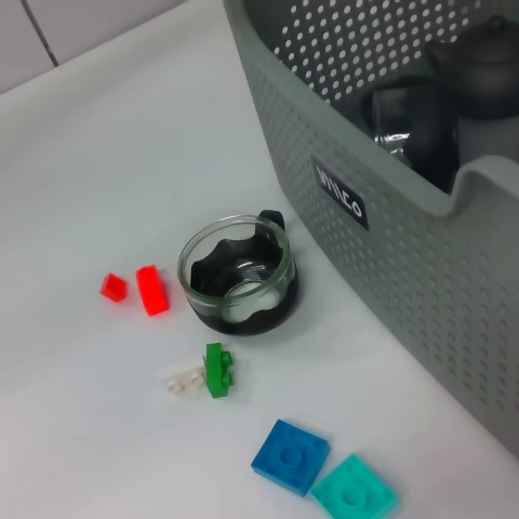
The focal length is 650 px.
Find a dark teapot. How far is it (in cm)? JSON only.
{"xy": [487, 65], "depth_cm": 46.6}
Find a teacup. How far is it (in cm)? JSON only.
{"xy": [240, 276], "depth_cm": 45.8}
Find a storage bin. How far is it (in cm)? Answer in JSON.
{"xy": [400, 216], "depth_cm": 28.8}
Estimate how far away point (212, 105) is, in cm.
63.0
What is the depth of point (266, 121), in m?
0.434
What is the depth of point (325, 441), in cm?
35.4
